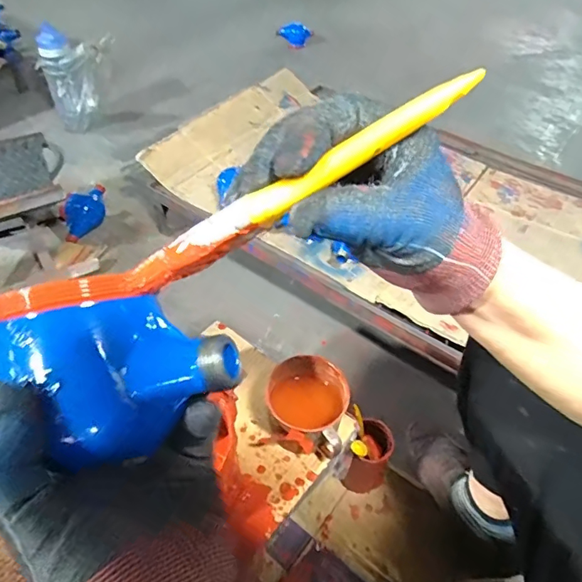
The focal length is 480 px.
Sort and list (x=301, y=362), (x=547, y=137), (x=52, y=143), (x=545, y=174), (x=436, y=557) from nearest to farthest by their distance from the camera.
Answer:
(x=301, y=362) < (x=436, y=557) < (x=545, y=174) < (x=52, y=143) < (x=547, y=137)

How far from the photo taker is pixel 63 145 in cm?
150.4

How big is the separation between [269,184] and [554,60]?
2.53 metres

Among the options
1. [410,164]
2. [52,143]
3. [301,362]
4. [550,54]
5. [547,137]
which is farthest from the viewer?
[550,54]

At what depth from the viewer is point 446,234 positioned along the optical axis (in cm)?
23.5

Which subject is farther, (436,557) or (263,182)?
(436,557)

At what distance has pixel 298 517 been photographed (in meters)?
0.74

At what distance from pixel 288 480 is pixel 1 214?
75.3cm

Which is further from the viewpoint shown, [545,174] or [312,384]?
[545,174]

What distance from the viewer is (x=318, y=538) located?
2.383ft

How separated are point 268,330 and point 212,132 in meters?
0.58

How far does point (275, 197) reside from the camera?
21.1 centimetres

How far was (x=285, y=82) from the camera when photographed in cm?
142.4

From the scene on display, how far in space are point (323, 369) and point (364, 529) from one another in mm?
319

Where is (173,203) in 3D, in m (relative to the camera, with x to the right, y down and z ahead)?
(-0.272, -0.202, 1.109)

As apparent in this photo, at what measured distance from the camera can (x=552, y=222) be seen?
1122 millimetres

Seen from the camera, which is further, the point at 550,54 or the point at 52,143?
the point at 550,54

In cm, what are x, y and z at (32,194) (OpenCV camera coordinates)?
(-50.9, -18.9, 94.2)

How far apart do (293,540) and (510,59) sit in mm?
2373

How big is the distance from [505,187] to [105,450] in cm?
124.9

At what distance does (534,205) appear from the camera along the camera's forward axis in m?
1.17

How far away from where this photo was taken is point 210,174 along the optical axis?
3.925ft

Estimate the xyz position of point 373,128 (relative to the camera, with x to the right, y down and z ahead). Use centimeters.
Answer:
(3.6, -7.1, 21.0)
